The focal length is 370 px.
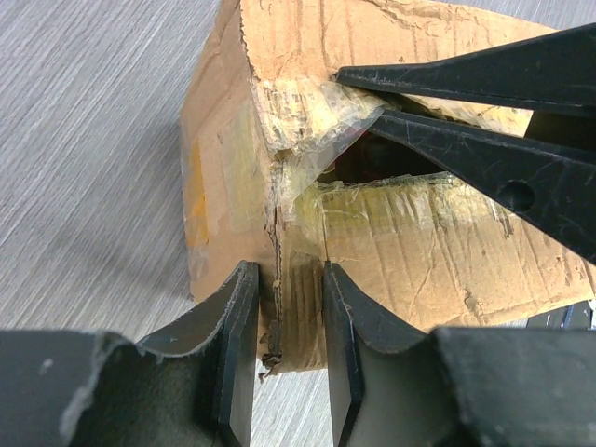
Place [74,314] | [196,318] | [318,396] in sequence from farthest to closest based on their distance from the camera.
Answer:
[318,396] → [74,314] → [196,318]

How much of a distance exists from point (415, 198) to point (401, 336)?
0.098 meters

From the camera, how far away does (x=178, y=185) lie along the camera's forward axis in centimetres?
28.9

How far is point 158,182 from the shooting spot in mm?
284

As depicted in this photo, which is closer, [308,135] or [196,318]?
[196,318]

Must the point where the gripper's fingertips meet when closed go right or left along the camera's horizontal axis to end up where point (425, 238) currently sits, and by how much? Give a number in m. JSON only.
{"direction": "right", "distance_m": 0.059}

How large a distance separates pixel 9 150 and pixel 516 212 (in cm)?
30.1

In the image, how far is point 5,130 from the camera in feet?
0.813

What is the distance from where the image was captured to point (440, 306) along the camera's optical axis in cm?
16.0

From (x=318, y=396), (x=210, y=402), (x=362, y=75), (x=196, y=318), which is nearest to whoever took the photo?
(x=210, y=402)

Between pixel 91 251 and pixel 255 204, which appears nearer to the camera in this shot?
pixel 255 204

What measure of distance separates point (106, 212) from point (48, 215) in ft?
0.120

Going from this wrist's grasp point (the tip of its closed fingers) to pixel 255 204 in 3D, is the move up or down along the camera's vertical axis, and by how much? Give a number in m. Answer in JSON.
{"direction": "up", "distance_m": 0.026}

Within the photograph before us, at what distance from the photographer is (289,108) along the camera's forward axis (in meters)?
0.132

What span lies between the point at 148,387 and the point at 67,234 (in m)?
0.259

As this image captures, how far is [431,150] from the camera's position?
4.51 inches

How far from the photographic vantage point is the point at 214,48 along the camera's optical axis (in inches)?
6.34

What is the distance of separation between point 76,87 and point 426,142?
26.5 cm

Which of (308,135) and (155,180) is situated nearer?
(308,135)

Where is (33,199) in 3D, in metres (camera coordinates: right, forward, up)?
(-0.184, 0.251, 0.018)

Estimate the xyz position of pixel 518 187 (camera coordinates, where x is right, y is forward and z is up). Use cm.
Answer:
(5.8, 9.6, 1.0)

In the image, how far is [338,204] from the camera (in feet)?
0.484

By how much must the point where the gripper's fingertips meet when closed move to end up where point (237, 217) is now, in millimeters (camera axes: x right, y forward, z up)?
(-23, 8, 22)

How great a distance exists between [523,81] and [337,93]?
0.062 metres

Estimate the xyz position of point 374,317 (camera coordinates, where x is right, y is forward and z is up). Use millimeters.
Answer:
(19, 89, -22)

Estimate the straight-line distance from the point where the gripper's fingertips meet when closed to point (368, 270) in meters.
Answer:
0.032

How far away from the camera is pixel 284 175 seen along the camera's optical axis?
132mm
